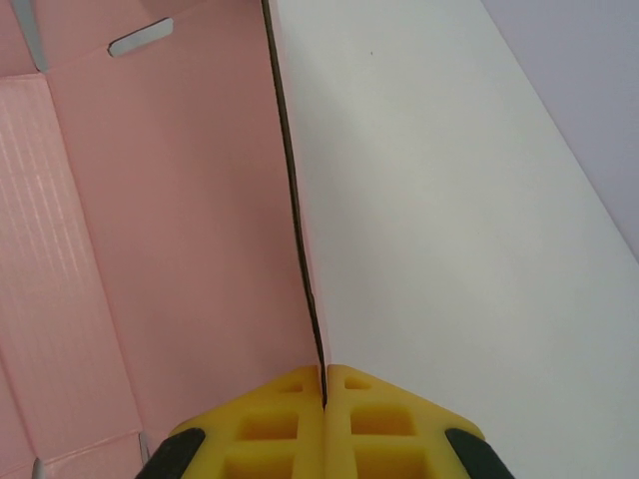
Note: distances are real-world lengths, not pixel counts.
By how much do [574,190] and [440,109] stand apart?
0.211m

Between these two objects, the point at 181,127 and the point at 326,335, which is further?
the point at 326,335

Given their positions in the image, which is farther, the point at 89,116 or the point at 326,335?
the point at 326,335

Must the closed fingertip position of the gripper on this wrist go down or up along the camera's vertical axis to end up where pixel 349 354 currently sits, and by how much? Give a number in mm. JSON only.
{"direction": "down", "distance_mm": 37}

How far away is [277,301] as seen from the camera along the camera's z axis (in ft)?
0.342

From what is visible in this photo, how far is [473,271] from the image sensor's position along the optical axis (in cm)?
32.1

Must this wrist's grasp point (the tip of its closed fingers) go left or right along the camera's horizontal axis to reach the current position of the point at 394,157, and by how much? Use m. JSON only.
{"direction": "right", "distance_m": 0.057}

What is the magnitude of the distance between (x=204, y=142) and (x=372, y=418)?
8.0 cm

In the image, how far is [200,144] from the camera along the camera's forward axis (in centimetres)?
10.6

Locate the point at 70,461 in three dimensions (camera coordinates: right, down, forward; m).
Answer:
(-0.074, 0.066, 0.114)

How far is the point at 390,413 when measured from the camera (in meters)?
0.072

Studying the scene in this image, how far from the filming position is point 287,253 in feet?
0.336

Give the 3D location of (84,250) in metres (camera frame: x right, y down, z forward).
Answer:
(-0.074, 0.004, 0.121)

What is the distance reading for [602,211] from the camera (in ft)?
1.524

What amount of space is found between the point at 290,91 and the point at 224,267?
7.76 inches

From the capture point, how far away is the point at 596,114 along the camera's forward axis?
421mm

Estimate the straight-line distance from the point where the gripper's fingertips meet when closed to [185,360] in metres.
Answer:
0.048

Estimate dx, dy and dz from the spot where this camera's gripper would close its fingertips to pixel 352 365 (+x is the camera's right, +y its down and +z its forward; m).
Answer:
(0.018, 0.043, 0.148)

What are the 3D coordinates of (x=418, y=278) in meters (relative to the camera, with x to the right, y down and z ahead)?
(0.072, 0.029, 0.288)

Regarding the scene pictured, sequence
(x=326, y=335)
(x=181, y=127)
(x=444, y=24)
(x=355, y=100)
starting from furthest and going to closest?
1. (x=444, y=24)
2. (x=355, y=100)
3. (x=326, y=335)
4. (x=181, y=127)

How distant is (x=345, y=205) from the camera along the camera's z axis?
0.889 feet

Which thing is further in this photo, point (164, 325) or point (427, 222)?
point (427, 222)

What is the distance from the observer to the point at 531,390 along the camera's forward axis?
0.320 meters

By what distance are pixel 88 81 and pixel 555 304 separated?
1.320 feet

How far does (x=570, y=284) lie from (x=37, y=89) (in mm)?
444

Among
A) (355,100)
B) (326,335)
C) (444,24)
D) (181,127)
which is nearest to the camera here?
(181,127)

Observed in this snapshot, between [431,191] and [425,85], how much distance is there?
0.106 meters
